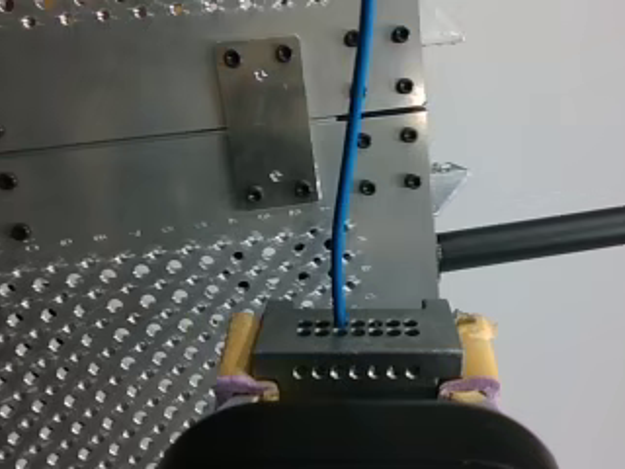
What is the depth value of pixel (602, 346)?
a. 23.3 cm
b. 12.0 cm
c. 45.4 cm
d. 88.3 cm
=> c. 45.4 cm
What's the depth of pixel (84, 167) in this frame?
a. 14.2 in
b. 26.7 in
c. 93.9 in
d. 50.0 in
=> a. 14.2 in
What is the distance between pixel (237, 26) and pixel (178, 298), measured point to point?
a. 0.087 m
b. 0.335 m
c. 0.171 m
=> c. 0.171 m
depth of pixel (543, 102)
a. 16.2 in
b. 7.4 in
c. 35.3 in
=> a. 16.2 in
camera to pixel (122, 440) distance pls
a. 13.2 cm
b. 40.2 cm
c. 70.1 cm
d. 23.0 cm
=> b. 40.2 cm
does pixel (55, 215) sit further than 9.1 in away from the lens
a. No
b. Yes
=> b. Yes
